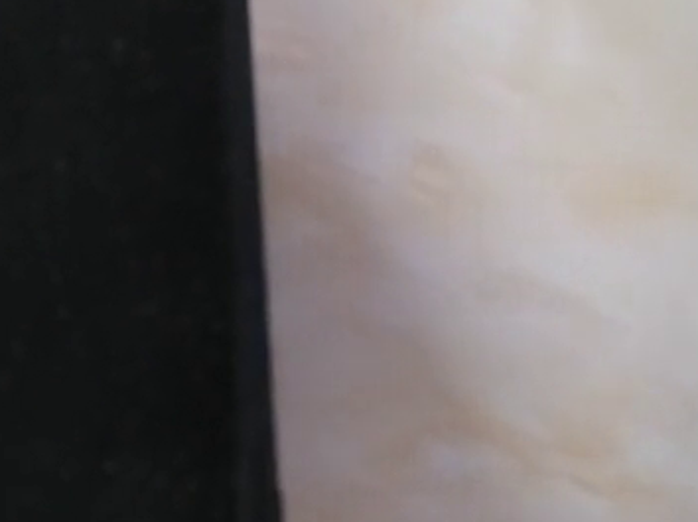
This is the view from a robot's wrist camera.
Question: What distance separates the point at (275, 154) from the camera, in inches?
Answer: ~5.7 inches

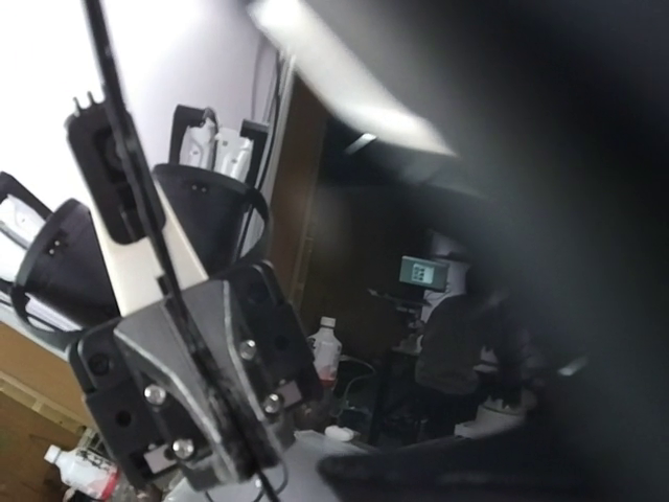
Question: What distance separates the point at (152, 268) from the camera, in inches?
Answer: ~7.9 inches

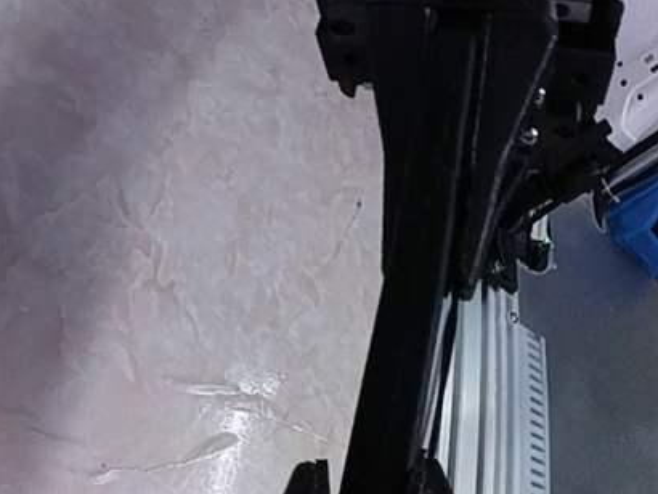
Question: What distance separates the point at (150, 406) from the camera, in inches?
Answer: ~10.1 inches

